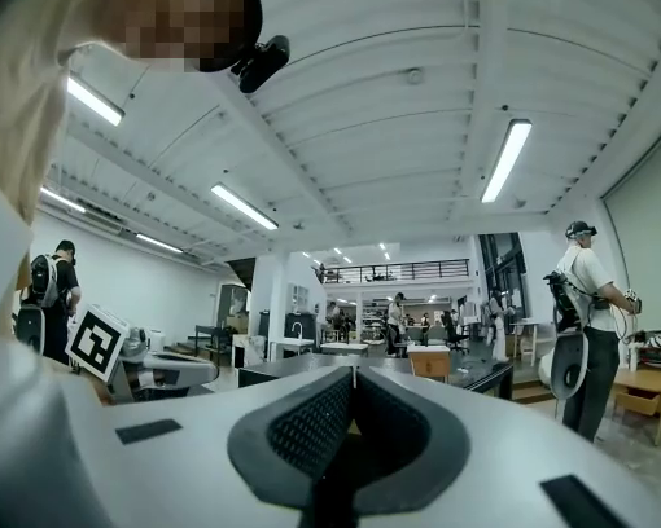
the spot at (455,187) distance from lens (m): 2.26
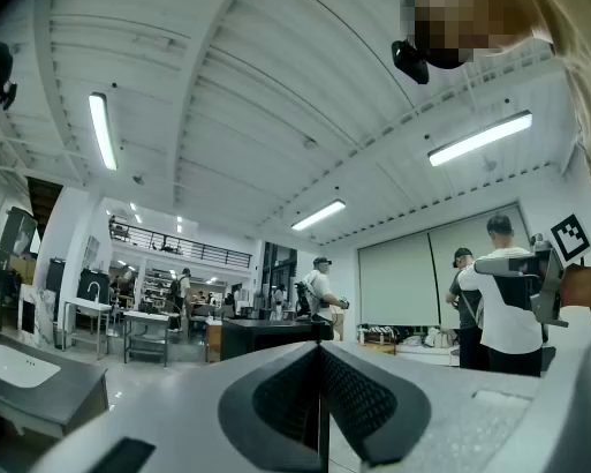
the spot at (316,158) distance from lens (m): 2.21
